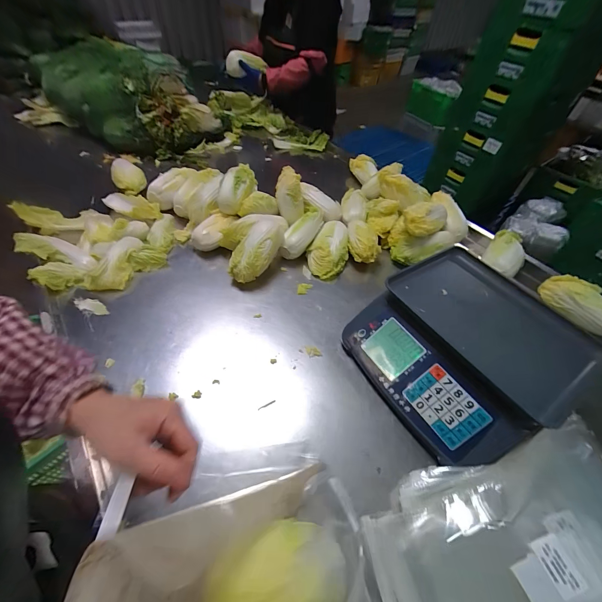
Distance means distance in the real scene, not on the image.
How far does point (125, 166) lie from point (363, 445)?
1.060 m

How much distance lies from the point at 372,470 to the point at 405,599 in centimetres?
14.6

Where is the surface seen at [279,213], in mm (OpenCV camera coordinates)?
(-61, -249, 814)

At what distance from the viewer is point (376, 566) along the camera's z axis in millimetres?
388

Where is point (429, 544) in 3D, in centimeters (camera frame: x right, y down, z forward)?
(17.8, 33.8, 39.6)

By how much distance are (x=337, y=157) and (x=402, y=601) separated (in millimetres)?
1303

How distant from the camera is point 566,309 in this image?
2.284 ft

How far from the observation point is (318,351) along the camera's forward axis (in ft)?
1.980

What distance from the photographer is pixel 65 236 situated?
763 millimetres

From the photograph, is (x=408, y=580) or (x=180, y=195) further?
(x=180, y=195)

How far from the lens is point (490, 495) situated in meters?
0.426

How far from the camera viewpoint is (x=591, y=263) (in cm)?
170.5

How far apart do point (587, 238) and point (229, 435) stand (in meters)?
2.186

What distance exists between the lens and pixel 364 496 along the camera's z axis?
43.6cm

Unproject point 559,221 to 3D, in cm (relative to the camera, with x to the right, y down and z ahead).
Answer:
(159.3, -49.2, 175.9)

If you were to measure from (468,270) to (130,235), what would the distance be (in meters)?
0.821

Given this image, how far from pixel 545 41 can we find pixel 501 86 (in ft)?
0.713

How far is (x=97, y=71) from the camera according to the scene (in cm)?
102.6

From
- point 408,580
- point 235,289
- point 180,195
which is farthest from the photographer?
point 180,195

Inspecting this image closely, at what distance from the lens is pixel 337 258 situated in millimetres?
755

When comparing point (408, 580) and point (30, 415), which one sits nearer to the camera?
point (30, 415)

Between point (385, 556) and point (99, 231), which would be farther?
point (99, 231)

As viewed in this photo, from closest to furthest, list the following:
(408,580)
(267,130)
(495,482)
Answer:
(408,580), (495,482), (267,130)
